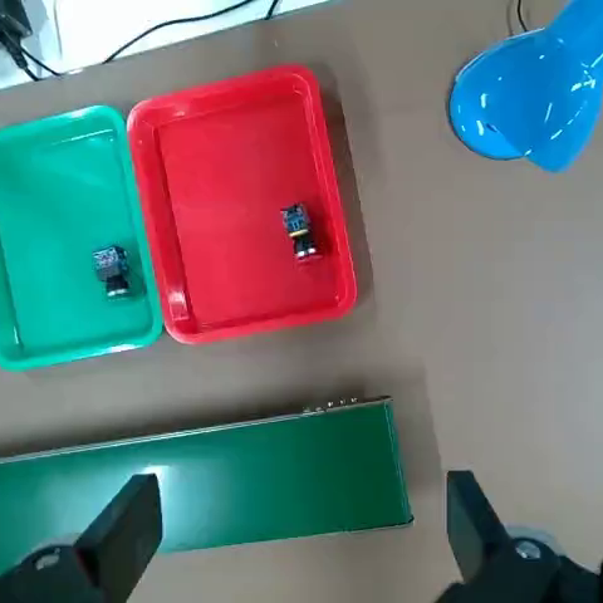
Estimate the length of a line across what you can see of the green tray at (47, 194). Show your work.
True size ≈ 32.9 cm
Edges: (33, 122), (79, 357)
Size in pixels = √((79 − 33)² + (357 − 122)²) = 239 px
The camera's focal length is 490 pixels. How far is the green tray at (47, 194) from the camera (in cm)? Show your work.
Depth = focal length × true size / size in pixels = 490 × 32.9 / 239 = 67.5 cm
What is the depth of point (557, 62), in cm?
32.8
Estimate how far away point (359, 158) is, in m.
0.648
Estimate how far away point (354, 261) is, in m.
0.656
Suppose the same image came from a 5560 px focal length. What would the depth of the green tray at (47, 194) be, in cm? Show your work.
Depth = focal length × true size / size in pixels = 5560 × 32.9 / 239 = 765.4 cm
